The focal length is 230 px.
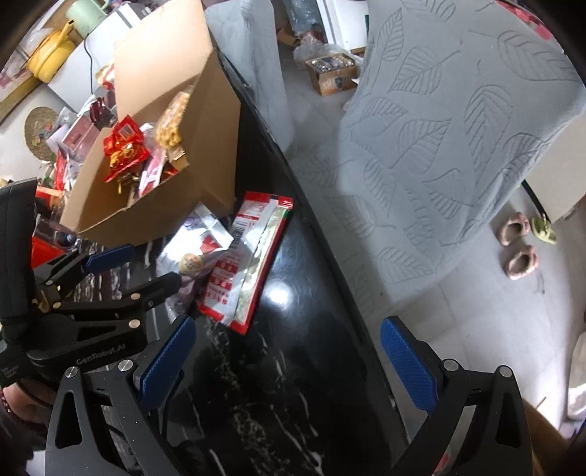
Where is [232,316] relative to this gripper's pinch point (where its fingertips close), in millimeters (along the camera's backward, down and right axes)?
(-68, 24, -53)

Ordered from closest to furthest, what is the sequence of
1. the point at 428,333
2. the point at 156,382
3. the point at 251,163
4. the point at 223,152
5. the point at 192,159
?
the point at 156,382 → the point at 192,159 → the point at 223,152 → the point at 251,163 → the point at 428,333

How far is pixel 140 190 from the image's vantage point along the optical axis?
0.911 ft

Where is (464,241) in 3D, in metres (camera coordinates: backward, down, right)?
(-0.321, -0.017, 0.323)

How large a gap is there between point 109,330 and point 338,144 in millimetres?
566

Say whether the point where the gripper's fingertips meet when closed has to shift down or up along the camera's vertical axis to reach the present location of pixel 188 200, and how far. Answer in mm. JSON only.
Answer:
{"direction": "up", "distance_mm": 85}

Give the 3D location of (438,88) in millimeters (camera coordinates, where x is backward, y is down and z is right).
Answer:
(-234, -266, 247)

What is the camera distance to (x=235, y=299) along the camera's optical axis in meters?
0.199

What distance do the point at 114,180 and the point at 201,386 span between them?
354mm

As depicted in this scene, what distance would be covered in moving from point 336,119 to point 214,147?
4.242 feet

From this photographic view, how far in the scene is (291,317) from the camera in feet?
0.619

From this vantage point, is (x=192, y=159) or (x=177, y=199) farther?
(x=177, y=199)

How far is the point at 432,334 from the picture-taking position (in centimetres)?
72.1

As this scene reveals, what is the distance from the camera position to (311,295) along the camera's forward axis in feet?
0.624

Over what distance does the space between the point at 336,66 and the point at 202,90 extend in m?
1.466

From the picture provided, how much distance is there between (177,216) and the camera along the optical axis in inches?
8.83

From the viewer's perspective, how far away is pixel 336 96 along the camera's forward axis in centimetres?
128.9

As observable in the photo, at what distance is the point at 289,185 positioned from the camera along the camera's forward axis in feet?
0.774

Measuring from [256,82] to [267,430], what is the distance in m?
0.635

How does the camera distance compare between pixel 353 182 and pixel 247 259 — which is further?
pixel 353 182

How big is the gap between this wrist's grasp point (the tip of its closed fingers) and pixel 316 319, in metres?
0.062

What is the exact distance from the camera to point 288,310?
0.191 meters

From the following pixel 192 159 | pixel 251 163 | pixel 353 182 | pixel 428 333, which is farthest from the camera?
pixel 428 333

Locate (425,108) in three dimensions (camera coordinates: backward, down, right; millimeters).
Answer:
(-281, -246, 237)

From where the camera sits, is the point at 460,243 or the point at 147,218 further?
the point at 460,243

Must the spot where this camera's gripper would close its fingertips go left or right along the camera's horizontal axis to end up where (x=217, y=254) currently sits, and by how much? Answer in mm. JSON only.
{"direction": "left", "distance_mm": 60}

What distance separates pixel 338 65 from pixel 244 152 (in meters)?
1.448
